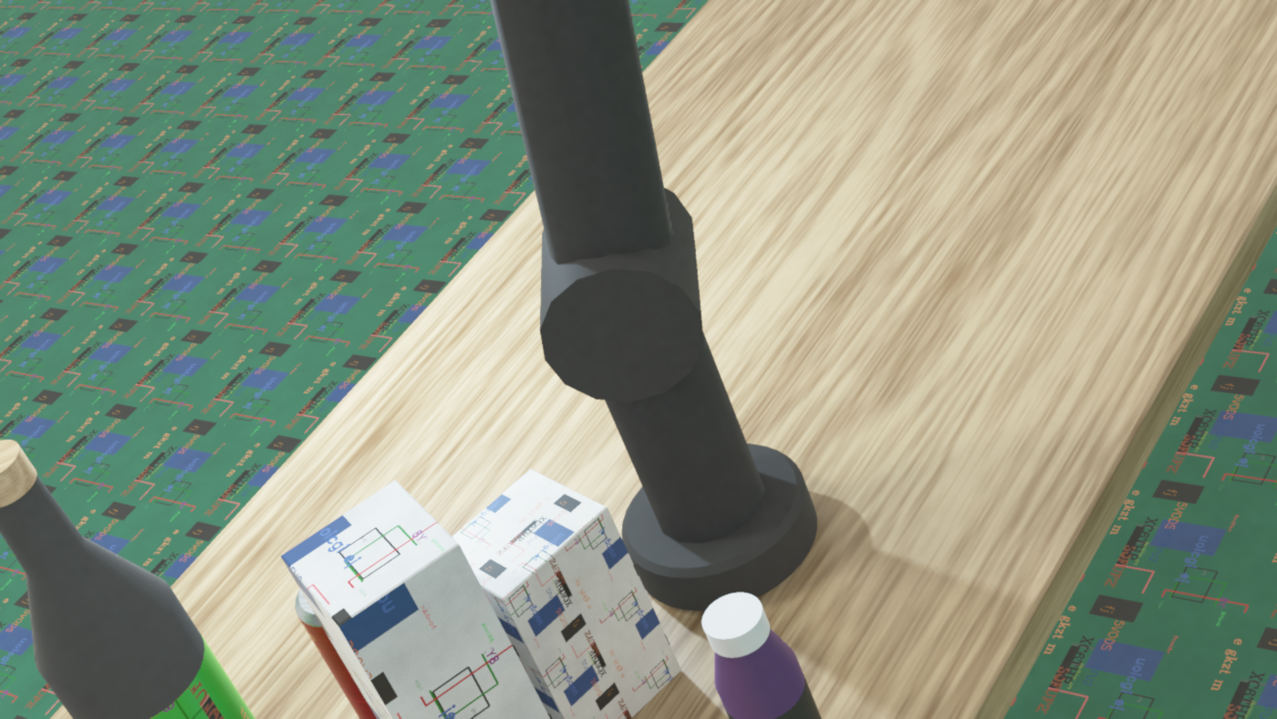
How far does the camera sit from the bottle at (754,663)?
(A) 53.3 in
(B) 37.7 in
B

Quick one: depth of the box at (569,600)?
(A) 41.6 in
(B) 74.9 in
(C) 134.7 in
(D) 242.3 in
A

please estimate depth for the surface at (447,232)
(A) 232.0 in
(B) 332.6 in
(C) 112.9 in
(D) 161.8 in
C

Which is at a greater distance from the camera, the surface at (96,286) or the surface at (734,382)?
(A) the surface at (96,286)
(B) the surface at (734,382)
A

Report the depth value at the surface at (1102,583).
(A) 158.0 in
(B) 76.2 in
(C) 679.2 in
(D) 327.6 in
B

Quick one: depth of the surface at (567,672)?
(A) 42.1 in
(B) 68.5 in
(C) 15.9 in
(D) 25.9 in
A

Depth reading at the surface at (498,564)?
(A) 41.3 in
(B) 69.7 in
A

